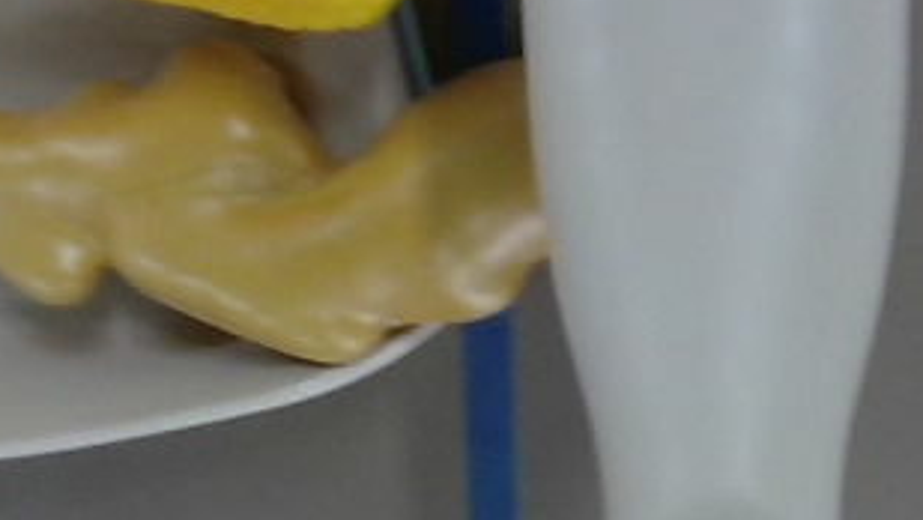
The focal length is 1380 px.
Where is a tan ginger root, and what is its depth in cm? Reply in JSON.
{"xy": [192, 186], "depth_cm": 23.0}
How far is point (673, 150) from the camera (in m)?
0.136
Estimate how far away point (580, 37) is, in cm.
13.8
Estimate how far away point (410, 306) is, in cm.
23.2
